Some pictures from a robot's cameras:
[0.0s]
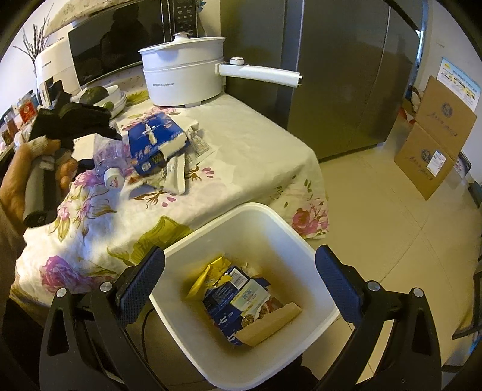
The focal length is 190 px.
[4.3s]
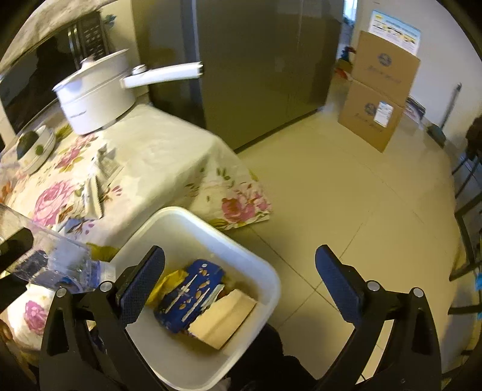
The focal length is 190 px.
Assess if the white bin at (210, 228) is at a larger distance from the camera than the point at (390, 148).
No
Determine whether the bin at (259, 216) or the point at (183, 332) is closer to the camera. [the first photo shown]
The point at (183, 332)
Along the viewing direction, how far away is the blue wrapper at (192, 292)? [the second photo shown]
33.6 cm
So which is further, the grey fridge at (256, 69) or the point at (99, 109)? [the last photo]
The grey fridge at (256, 69)
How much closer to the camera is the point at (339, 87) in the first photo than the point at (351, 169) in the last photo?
25.2 cm
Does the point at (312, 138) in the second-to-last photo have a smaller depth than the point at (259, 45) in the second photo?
No
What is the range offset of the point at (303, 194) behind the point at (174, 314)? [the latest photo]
31.4 cm
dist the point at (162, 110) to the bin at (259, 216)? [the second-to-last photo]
36.7 cm
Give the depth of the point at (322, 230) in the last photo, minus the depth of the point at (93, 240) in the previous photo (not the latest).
34.8 cm
